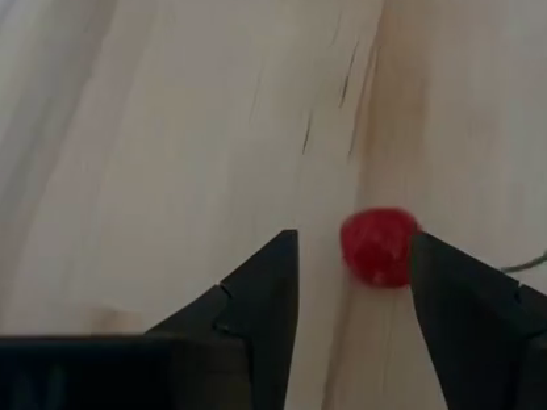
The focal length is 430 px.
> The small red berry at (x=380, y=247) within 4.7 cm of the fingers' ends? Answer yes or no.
yes
